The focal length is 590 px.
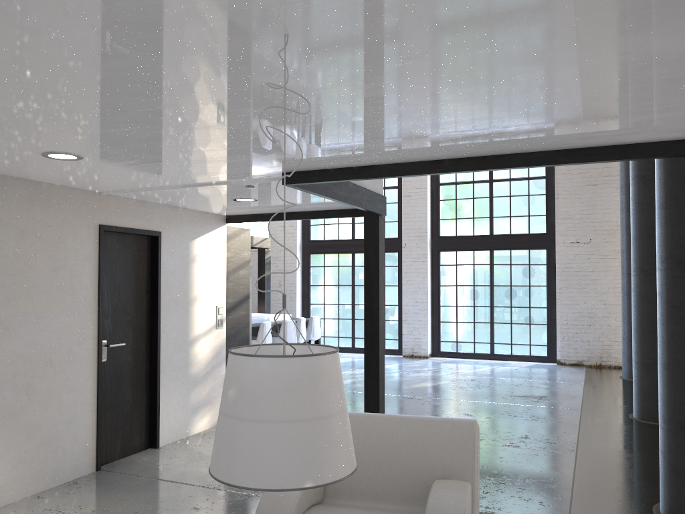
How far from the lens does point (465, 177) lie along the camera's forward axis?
12236mm

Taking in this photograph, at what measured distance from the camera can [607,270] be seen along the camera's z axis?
1085 cm

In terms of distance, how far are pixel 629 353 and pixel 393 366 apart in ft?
13.0

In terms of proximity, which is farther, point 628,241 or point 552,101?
point 628,241

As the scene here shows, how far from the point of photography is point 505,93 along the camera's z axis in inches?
92.6

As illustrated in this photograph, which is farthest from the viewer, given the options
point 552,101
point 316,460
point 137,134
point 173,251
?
point 173,251

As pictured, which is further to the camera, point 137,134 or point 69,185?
point 69,185

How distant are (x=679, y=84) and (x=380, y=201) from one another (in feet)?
11.8

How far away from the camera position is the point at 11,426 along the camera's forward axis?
4.14 m

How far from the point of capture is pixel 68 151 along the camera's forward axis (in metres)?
3.39

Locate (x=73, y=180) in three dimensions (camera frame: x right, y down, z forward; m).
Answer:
(-1.97, -0.63, 4.34)

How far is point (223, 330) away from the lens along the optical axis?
651 centimetres

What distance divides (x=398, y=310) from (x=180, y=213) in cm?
751

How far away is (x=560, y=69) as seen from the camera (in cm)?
209

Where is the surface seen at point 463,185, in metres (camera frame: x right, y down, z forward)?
(2.49, -1.66, 12.26)

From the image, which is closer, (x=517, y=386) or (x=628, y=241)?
(x=517, y=386)

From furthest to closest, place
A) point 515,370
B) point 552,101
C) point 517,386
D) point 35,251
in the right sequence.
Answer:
point 515,370 → point 517,386 → point 35,251 → point 552,101

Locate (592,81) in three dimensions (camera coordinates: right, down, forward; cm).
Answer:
(93, -69, 221)

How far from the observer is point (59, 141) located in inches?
124

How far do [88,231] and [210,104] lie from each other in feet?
9.12

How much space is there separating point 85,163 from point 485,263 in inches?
373

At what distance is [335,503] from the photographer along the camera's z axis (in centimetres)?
316

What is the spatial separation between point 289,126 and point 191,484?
3.02 metres
